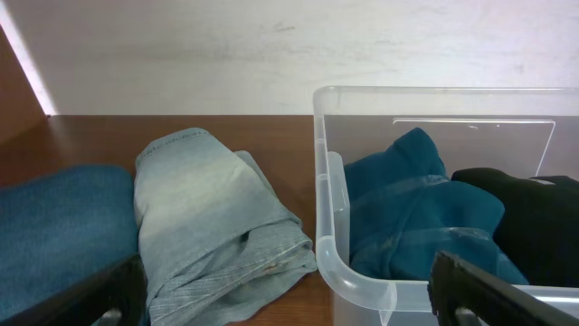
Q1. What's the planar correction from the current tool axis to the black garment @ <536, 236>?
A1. 202 mm right, then 87 mm down

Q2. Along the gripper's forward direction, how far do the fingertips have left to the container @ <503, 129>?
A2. About 269 mm

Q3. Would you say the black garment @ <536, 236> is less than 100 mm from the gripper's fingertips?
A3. No

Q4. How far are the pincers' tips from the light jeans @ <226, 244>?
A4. About 178 mm

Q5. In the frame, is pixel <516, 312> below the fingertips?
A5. Yes

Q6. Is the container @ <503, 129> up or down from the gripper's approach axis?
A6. Down

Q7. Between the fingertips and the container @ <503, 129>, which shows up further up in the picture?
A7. The container @ <503, 129>

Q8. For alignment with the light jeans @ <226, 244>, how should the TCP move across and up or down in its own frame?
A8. 56 mm left, then 107 mm down

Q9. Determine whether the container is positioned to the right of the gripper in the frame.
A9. Yes

